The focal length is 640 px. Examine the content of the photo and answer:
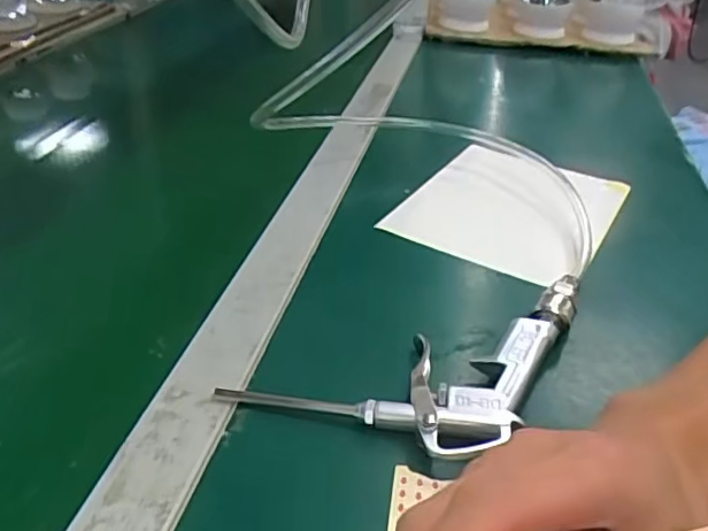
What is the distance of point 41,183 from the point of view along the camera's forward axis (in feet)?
2.84

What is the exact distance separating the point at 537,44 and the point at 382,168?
461 millimetres

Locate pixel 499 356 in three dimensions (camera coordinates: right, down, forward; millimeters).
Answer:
(76, 48, 335)

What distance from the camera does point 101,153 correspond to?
88.9 cm

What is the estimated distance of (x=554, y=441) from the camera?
20.8 centimetres

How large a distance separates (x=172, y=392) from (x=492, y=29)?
76.0 cm

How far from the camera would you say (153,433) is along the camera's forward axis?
11.92 inches

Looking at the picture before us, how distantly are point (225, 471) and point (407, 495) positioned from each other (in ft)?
0.27

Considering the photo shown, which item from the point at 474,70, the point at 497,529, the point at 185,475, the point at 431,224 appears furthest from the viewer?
the point at 474,70

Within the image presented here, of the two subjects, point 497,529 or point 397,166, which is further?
point 397,166

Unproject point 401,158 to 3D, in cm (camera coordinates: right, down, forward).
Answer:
(4.3, -9.8, 58.3)

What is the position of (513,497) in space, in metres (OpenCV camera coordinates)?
(0.044, 0.064, 0.177)

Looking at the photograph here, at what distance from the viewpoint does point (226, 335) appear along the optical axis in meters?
0.37

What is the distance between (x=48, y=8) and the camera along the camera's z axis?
0.92 meters

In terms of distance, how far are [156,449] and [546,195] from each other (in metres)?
0.38

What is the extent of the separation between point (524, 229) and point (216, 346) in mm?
292

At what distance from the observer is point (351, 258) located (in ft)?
1.40

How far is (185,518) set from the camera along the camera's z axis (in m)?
0.27

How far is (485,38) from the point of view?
90.5 centimetres

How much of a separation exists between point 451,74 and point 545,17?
0.485ft

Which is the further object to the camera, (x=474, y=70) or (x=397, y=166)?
(x=474, y=70)

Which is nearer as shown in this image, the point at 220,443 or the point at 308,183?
the point at 220,443

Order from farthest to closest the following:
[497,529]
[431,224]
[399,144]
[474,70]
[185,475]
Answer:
[474,70], [399,144], [431,224], [185,475], [497,529]
